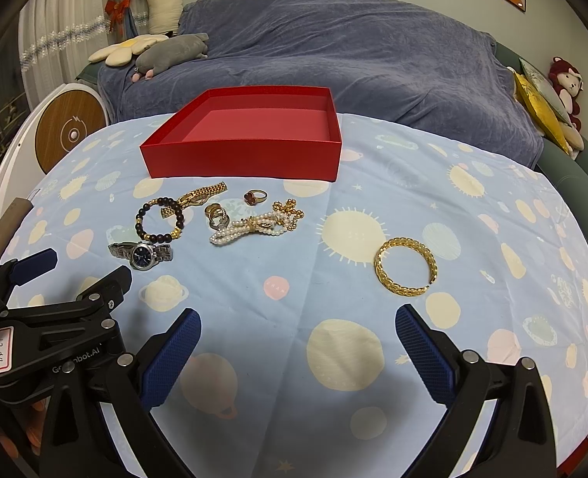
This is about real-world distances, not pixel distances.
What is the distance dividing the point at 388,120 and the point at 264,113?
1.851 ft

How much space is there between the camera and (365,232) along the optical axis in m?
0.214

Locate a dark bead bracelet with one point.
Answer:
[160, 223]

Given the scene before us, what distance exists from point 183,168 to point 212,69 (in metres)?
0.828

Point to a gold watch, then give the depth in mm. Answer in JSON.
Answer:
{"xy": [197, 197], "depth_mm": 237}

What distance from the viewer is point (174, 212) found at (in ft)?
0.745

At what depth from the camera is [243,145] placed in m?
0.232

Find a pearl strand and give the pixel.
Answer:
(253, 226)

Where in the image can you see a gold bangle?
[405, 266]

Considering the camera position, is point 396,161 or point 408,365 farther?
point 396,161

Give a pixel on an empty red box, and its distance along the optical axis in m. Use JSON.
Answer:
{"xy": [241, 162], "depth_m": 0.249}

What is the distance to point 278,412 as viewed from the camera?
118 mm

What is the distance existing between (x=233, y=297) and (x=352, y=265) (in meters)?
0.097

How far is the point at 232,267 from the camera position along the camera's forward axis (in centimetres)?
18.7

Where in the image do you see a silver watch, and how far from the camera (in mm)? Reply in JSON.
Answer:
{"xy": [142, 253], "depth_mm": 180}

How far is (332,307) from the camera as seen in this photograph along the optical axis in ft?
0.544

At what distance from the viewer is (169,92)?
794 millimetres

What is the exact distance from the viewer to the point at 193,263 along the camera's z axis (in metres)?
0.188

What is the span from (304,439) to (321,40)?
1340 mm

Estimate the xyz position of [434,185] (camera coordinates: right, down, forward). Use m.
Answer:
(0.176, -0.067, 0.258)

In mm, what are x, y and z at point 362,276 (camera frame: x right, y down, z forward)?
(54, 30, 183)

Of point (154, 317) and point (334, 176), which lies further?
point (334, 176)

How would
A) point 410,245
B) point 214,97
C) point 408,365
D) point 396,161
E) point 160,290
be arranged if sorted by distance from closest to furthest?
point 408,365 < point 160,290 < point 410,245 < point 396,161 < point 214,97
